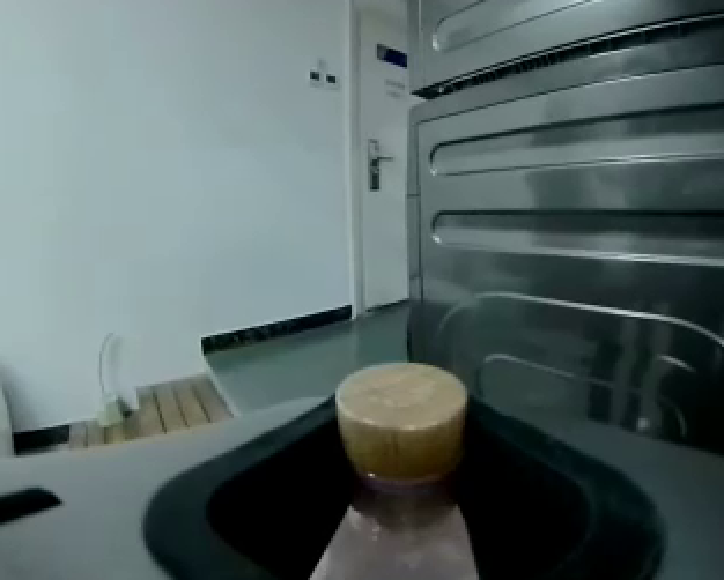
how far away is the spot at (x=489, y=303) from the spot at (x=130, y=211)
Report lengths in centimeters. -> 169cm.
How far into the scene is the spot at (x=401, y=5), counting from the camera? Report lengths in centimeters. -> 206cm.
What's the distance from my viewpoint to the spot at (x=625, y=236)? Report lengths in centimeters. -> 27cm.
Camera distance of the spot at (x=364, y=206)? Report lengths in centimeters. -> 223cm.
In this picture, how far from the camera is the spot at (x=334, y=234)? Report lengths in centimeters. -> 214cm.
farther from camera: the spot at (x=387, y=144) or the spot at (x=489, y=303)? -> The spot at (x=387, y=144).
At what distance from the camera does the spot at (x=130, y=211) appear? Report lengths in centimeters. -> 149cm.
